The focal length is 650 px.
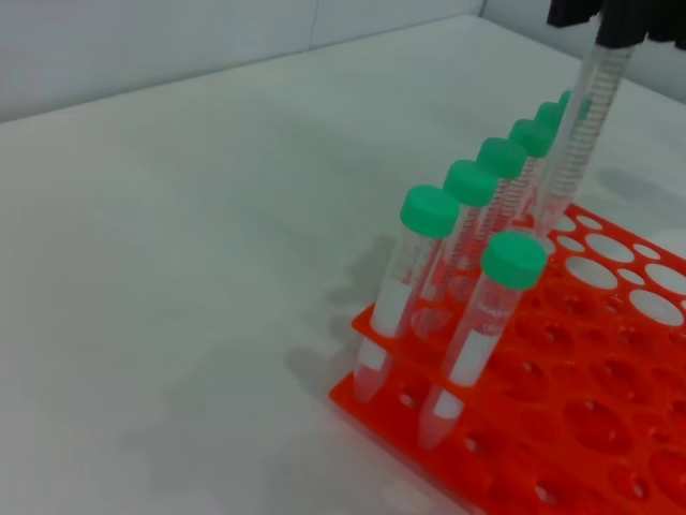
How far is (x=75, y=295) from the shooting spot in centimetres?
32.6

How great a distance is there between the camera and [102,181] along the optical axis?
40.8 cm

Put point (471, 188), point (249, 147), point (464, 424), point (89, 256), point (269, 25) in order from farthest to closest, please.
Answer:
point (269, 25) > point (249, 147) > point (89, 256) > point (464, 424) > point (471, 188)

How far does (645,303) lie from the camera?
1.338 feet

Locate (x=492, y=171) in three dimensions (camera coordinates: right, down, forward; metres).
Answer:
(0.071, -0.041, 0.297)

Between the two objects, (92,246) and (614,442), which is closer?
(614,442)

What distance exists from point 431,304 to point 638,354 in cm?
11.3

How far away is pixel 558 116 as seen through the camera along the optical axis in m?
0.34

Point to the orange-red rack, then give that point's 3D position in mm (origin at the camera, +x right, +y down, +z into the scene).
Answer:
(600,430), at (115, 74, 285)

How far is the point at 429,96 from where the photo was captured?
65.2cm

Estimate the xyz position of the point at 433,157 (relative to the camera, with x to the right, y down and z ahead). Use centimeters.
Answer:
(8.1, -8.6, 54.5)

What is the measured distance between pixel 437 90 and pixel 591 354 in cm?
42.4

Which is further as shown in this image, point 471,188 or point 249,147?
point 249,147

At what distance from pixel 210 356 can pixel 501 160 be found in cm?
16.4

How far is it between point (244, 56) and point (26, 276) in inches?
13.64

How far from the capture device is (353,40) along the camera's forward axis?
0.73 metres

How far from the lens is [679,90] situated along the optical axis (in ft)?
2.76

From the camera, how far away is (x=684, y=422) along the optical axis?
300 millimetres
